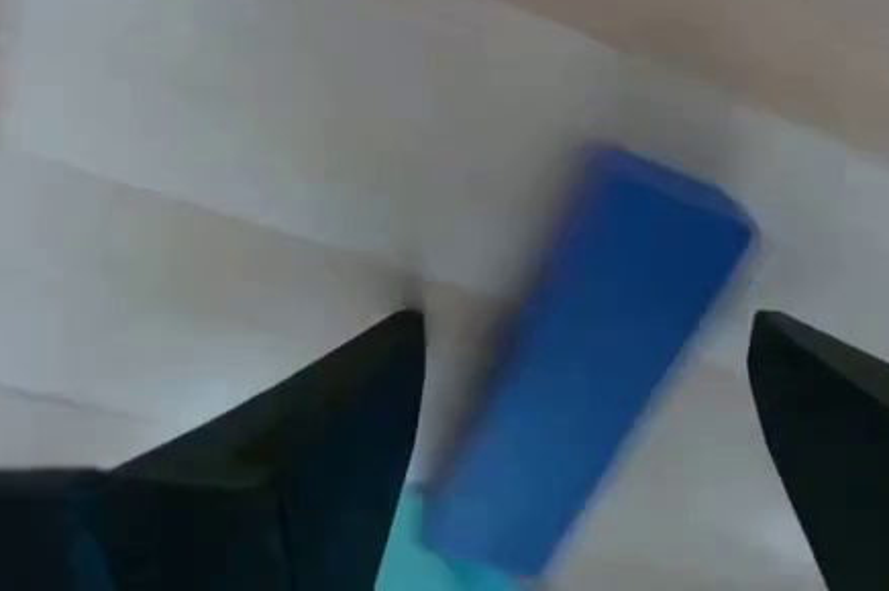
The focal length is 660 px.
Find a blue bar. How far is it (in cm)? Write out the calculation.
Pixel: (592, 357)
Edges: (502, 333), (649, 404)
Apparent size = √((649 - 502)² + (404 - 333)²) = 163 px
Actual size ≈ 2.8 cm
Depth = focal length · actual size / apparent size = 660 · 2.8 / 163 = 11.3 cm
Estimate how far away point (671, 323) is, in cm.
10.7
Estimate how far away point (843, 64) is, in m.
0.098
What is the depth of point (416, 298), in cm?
10.8
